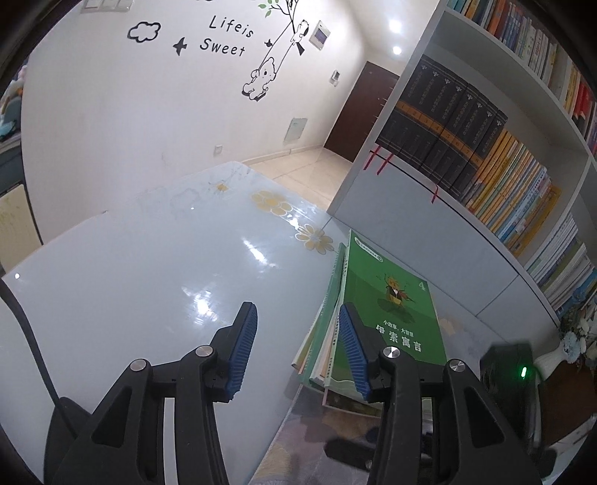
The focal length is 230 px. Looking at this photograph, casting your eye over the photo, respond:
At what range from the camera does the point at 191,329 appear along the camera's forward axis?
199mm

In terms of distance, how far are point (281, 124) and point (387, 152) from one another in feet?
7.461

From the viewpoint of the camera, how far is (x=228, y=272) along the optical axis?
0.274 m

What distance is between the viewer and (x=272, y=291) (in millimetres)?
279

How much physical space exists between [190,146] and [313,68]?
5.705ft

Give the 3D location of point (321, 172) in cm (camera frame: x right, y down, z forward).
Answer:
(34.6, -107.0, 305.6)

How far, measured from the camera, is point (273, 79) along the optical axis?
161.9cm

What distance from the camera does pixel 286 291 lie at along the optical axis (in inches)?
11.32

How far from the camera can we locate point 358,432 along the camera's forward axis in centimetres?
16.9

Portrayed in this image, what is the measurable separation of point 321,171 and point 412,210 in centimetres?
286.9

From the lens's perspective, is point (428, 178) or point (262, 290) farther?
point (428, 178)

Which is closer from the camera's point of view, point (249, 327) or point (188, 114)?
point (249, 327)

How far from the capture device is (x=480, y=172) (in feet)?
1.177

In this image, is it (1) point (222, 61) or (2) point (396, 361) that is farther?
(1) point (222, 61)

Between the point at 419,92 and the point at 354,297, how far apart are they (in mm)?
401

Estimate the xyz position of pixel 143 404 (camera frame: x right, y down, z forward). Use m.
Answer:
(-0.046, 0.046, 0.045)

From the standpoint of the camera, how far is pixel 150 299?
0.201 m

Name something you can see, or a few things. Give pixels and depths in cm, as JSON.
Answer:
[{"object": "green book", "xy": [392, 317], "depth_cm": 23.1}, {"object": "white bookshelf", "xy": [466, 231], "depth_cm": 38.8}]
